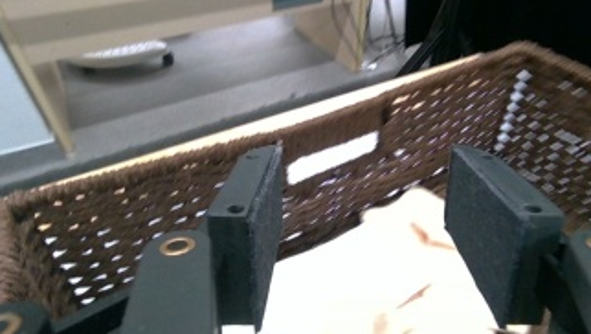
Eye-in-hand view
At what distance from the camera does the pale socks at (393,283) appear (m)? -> Roughly 0.276m.
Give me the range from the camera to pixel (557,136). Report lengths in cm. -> Roughly 31.8cm.
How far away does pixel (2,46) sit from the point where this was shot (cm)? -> Roughly 115.5cm.
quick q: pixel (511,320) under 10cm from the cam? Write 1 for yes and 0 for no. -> 1
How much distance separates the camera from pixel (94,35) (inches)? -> Roughly 50.1in.
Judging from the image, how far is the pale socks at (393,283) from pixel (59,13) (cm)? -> Roughly 130.4cm.
